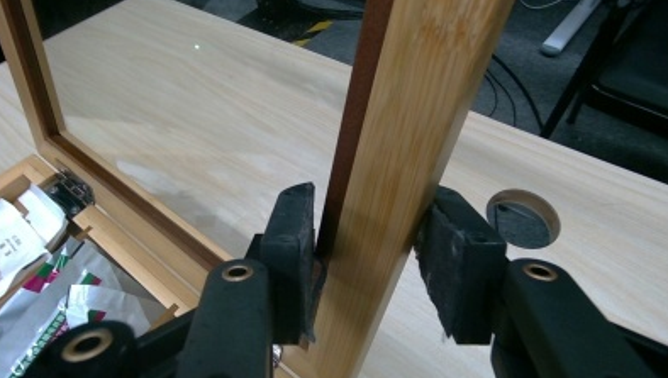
Weighing the spot at pixel x=577, y=46 against the spot at pixel x=641, y=216 for camera distance, the nearer is the spot at pixel x=641, y=216.
The depth at the spot at pixel x=121, y=119 is 350 mm.
The depth at the spot at pixel x=341, y=341 is 102 mm.
Taking the spot at pixel x=502, y=295 as the reference, the spot at pixel x=528, y=97 is farther away by 1171 mm.
The camera sees the spot at pixel x=516, y=104 at a depth of 1230 mm.
